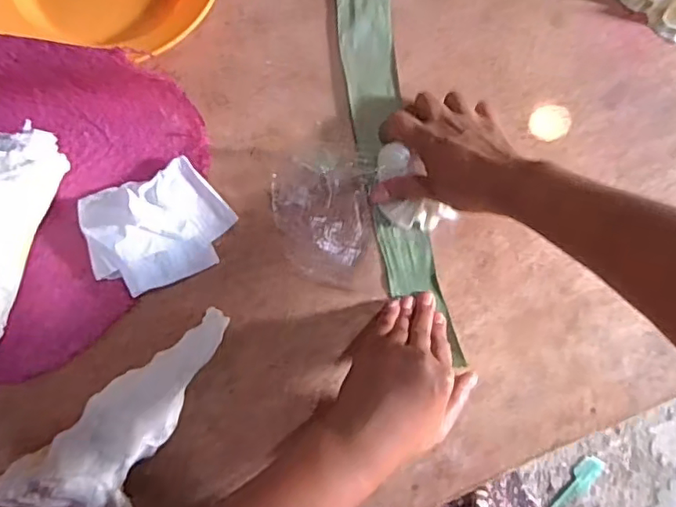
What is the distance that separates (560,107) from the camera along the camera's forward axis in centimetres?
54.1

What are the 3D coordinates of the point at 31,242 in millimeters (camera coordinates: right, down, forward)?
(-245, -10, 460)

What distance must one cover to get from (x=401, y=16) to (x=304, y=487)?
1.390 feet

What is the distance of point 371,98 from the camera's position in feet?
1.76

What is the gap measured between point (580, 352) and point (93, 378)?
413 millimetres

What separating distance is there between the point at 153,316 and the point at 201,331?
0.188 ft

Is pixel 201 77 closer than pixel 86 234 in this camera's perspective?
No

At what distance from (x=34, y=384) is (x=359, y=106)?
0.36m

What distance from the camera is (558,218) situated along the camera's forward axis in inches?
16.41

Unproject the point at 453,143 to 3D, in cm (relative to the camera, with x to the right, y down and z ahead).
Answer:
(9.3, -8.9, 46.6)

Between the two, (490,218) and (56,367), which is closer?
(56,367)

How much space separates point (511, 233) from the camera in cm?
52.7

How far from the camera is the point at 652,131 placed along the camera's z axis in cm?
55.0

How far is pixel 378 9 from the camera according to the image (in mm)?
549

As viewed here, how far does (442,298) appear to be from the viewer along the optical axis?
51.1cm

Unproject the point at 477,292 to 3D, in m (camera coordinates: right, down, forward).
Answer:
(0.122, 0.033, 0.516)

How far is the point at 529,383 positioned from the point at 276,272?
23.5 cm

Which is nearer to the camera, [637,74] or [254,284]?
[254,284]

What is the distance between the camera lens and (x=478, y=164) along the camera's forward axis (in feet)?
1.48

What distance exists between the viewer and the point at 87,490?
427mm
